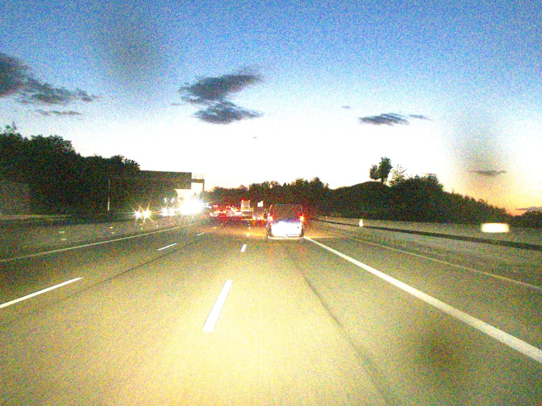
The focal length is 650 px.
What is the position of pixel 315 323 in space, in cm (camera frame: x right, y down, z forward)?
(63, 165, 934)

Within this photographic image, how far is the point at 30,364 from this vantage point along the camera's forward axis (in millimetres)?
6595

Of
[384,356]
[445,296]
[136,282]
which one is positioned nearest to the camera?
[384,356]

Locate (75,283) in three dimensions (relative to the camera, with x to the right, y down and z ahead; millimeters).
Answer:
(-4273, 1684, 14225)

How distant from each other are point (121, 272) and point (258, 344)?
9.92 meters

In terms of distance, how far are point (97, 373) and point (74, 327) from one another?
2.75 meters

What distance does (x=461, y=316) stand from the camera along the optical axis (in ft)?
32.9

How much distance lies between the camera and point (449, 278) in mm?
16079

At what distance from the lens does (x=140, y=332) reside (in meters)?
8.56

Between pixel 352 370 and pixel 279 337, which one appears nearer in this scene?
pixel 352 370

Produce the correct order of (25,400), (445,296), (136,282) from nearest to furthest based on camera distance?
(25,400)
(445,296)
(136,282)

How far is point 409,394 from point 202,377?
75.8 inches

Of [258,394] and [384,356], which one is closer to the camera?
[258,394]

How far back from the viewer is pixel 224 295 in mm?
12468

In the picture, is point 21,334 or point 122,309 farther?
point 122,309

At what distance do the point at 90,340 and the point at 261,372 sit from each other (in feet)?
8.40

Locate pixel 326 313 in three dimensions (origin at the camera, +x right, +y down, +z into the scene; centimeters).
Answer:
(88, 168, 1035)

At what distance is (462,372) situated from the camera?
21.2 feet

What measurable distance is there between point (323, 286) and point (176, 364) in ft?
25.3

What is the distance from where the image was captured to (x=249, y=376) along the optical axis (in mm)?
6261

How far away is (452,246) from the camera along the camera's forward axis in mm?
22238

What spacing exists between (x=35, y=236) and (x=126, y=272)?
36.3ft

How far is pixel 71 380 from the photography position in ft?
19.9
